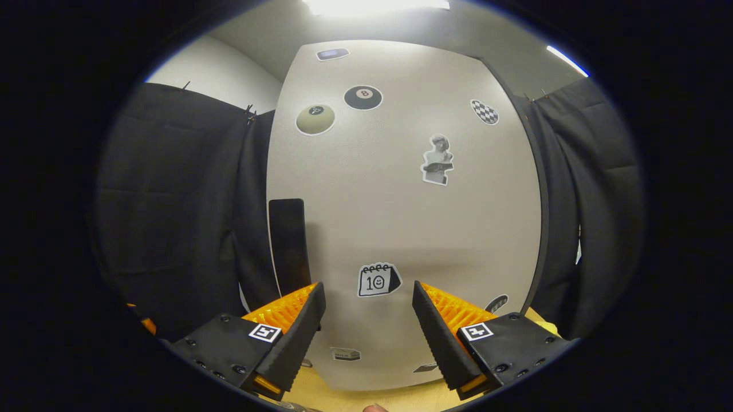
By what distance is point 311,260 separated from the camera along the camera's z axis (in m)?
0.173

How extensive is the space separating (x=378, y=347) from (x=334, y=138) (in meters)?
0.292

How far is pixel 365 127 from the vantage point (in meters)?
0.188

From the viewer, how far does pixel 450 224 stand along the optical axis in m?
0.182

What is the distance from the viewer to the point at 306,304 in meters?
0.105

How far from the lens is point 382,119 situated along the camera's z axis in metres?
0.189

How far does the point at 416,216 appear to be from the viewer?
0.182 metres

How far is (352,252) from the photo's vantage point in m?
0.177

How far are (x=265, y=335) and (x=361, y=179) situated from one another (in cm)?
16.8

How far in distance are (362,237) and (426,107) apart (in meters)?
0.199

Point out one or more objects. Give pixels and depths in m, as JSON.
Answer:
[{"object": "stickered door", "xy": [401, 217], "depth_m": 0.181}]

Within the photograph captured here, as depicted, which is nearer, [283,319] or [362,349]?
[283,319]

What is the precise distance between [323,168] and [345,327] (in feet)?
0.668

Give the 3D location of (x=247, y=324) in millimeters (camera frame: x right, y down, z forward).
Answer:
(-63, 67, 61)

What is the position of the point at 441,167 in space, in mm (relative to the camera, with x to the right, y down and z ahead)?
(82, -54, 187)

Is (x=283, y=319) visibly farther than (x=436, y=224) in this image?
No

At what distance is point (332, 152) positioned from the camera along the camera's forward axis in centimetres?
18.4
